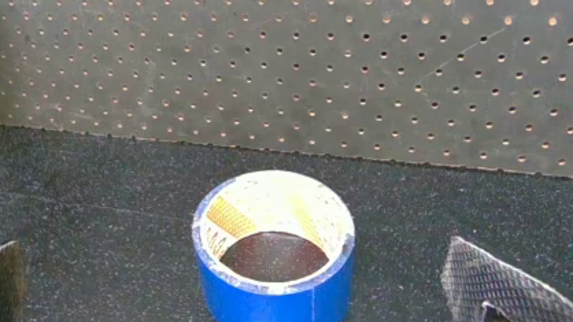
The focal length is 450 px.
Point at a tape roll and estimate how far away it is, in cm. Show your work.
Position in the image: (278, 315)
Edges: (199, 260), (352, 260)
Span in pixels = 352 − 199 = 153 px
Physical span ≈ 8.0 cm
Distance = focal length × physical span / span in pixels = 450 × 8.0 / 153 = 23.5 cm
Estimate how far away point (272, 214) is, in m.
0.303
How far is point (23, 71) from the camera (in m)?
0.435
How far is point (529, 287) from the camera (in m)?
0.076
